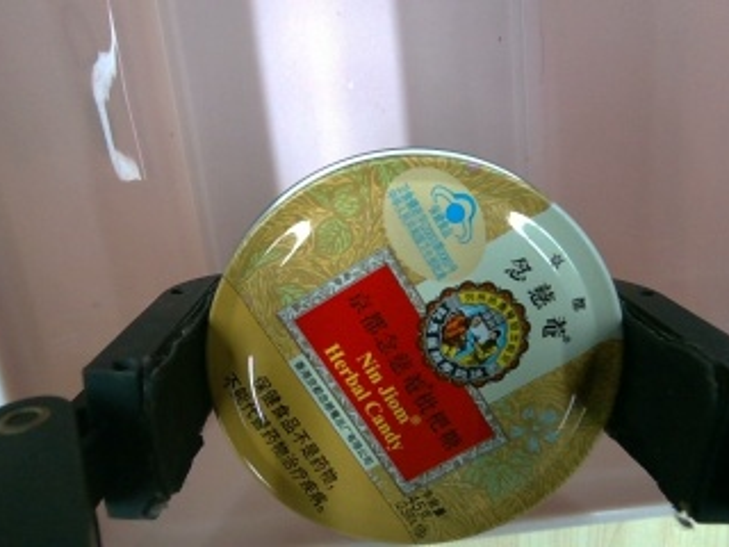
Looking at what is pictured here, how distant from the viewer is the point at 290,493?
0.250 ft

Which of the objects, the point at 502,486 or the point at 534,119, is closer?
the point at 502,486

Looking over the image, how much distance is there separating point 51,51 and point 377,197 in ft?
0.644

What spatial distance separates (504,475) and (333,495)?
1.01 inches

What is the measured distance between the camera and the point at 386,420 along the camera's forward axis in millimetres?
71

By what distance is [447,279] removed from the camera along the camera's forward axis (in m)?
0.066

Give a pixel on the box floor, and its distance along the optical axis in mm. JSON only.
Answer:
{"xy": [654, 149], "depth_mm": 213}

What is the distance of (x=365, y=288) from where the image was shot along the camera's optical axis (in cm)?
6.7

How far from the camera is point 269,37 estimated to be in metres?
0.196

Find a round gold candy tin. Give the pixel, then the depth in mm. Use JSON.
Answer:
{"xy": [418, 343], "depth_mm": 68}

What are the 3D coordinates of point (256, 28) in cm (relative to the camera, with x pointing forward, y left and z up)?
(19.5, 4.3, 9.7)

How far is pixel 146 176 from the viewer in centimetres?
20.7

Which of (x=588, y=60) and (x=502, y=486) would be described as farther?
(x=588, y=60)

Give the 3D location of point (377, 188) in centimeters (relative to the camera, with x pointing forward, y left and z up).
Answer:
(6.5, -0.2, 1.1)

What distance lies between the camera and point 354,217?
6.6 cm

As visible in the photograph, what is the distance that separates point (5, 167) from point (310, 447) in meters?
0.204

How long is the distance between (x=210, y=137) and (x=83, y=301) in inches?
3.67

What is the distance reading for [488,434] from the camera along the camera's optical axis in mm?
71

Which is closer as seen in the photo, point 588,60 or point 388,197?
point 388,197
